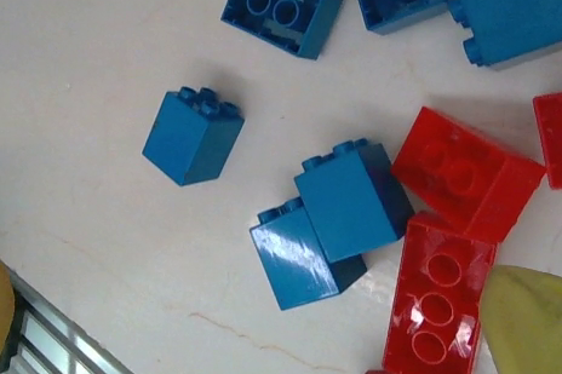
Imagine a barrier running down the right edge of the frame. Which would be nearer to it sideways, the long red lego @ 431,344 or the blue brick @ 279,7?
The long red lego
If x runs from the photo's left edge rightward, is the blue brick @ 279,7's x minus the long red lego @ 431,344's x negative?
Yes
